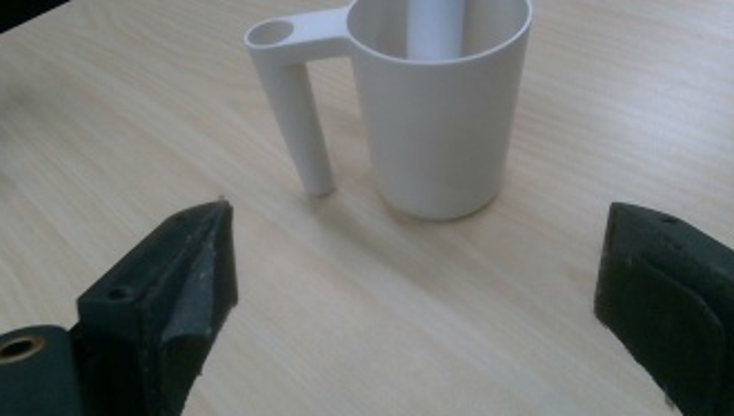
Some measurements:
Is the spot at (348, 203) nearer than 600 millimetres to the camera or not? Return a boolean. true
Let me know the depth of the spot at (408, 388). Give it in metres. The depth is 0.198 metres.
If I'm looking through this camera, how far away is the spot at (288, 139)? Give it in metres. Roughly 0.234 metres from the viewpoint.
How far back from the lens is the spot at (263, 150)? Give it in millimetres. It's about 298 millimetres away.
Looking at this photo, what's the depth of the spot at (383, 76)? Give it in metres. Maybe 0.182 metres.
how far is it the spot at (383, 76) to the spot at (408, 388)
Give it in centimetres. Roughly 12.4 centimetres.
